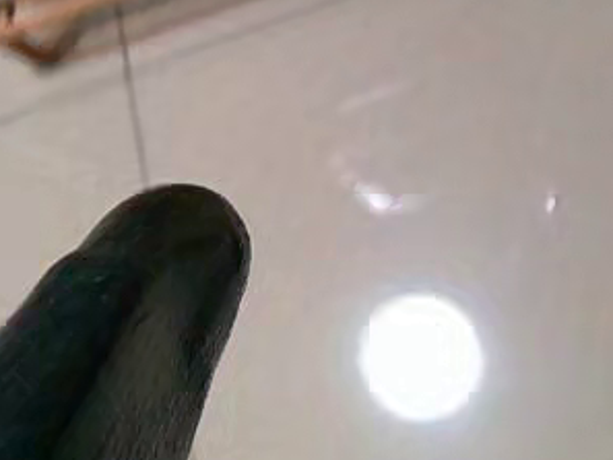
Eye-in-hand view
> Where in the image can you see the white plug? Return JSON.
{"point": null}
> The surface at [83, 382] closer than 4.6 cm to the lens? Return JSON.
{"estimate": false}
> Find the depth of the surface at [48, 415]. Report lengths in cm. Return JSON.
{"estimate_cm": 6.5}
